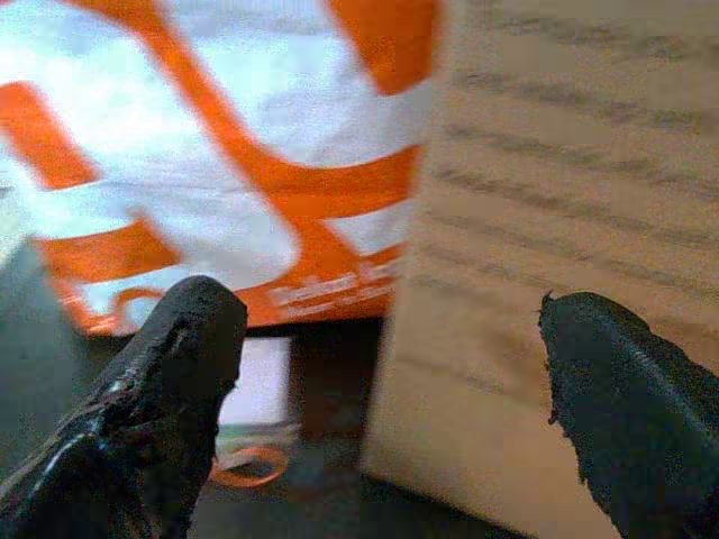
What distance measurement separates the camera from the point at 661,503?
0.205 ft

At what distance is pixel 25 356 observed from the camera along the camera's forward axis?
36.2 cm

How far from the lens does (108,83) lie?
229mm

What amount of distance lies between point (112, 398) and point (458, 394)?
0.165 m

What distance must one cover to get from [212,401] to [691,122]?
0.119 meters

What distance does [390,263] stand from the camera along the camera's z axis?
0.310 m

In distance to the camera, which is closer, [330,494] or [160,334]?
[160,334]

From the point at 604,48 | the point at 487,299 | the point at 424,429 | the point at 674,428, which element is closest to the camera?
the point at 674,428

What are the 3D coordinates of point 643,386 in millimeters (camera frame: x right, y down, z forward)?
(42, 18, 68)

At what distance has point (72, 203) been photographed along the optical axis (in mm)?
277

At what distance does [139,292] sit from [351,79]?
208 millimetres

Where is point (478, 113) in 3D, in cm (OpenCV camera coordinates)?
(3.1, -4.0, 12.0)

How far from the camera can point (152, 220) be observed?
279 millimetres

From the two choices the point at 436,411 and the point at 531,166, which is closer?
the point at 531,166

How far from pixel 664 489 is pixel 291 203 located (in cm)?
23.4

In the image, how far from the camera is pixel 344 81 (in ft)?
0.742

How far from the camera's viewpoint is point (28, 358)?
0.361 meters

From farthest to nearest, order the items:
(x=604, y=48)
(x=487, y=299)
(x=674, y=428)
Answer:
(x=487, y=299)
(x=604, y=48)
(x=674, y=428)

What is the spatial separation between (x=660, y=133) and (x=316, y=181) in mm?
182

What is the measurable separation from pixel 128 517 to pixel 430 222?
11.3 centimetres

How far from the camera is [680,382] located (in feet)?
0.210

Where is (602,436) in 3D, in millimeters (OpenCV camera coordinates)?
(41, 29, 76)

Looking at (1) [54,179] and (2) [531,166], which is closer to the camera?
(2) [531,166]
